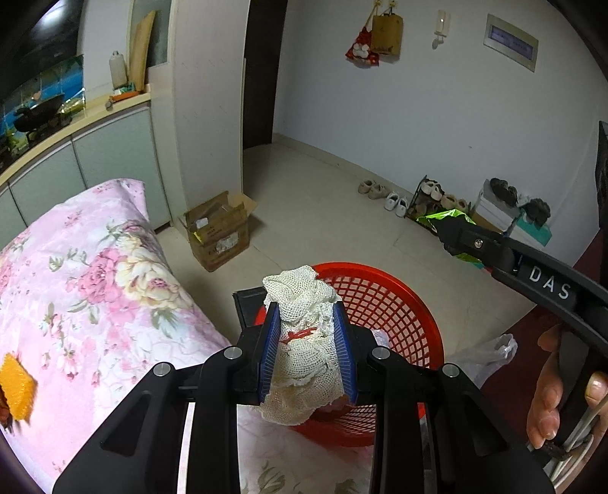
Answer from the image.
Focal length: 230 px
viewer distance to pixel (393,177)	5.6 feet.
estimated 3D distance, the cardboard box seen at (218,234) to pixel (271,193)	2.3 feet.
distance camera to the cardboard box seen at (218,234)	3.1 feet.
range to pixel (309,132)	6.5 feet.
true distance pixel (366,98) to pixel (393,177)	2.2 feet.
